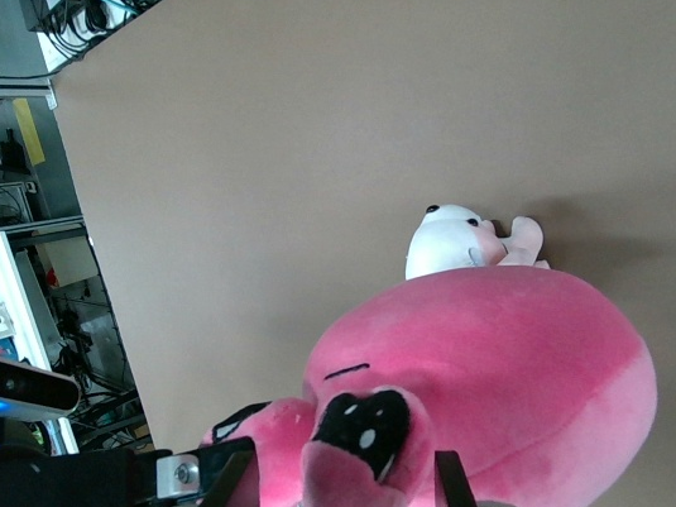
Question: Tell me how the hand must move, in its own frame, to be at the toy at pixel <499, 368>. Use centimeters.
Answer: Move the gripper 6.3 centimeters right, 2.3 centimeters up and 4.6 centimeters forward.

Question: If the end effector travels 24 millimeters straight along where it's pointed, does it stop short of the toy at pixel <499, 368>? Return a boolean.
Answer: true

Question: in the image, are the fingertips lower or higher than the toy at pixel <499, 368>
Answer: The fingertips are lower in the image.

